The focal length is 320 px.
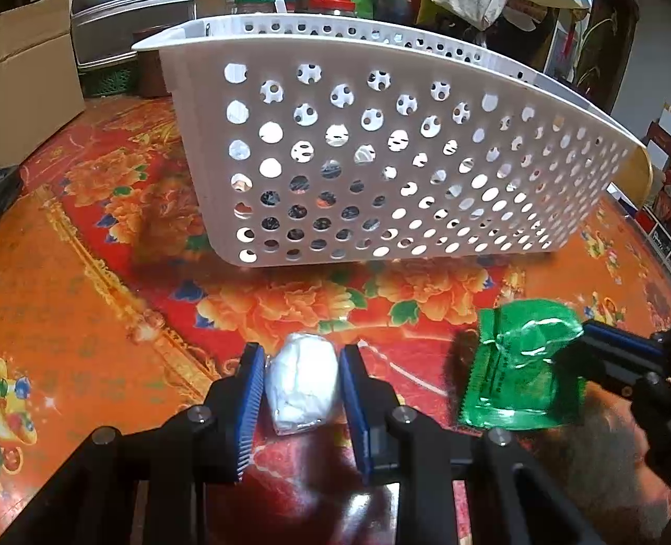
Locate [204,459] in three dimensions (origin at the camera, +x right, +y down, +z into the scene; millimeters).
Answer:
(-30, 44, 62)

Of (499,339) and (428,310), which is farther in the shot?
(428,310)

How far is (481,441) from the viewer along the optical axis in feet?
0.232

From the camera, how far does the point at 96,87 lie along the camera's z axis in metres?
0.368

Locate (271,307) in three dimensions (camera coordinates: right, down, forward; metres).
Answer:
(-0.033, 0.018, 0.162)

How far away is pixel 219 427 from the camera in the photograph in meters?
0.073

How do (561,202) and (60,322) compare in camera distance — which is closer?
(60,322)

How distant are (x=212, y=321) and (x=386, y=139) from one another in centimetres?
11.6

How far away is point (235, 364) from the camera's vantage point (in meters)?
0.139

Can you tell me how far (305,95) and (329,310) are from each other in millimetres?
106

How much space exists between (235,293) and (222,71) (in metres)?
0.113

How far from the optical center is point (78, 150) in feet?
0.831

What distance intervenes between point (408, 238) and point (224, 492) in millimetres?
146

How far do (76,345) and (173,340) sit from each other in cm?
5.8

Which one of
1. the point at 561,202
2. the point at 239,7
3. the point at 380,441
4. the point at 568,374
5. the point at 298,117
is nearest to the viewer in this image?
the point at 380,441

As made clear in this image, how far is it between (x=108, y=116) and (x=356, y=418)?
1.504 feet

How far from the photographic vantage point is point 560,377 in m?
0.124

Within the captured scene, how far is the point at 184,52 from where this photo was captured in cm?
7.1

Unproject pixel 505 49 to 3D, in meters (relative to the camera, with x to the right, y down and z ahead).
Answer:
(0.572, -0.706, 0.746)

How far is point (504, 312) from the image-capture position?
0.466ft

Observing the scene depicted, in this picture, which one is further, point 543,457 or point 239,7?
point 239,7

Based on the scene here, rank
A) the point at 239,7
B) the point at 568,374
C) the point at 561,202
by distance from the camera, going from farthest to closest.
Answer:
the point at 239,7 > the point at 561,202 > the point at 568,374

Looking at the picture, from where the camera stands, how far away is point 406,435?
2.83 inches
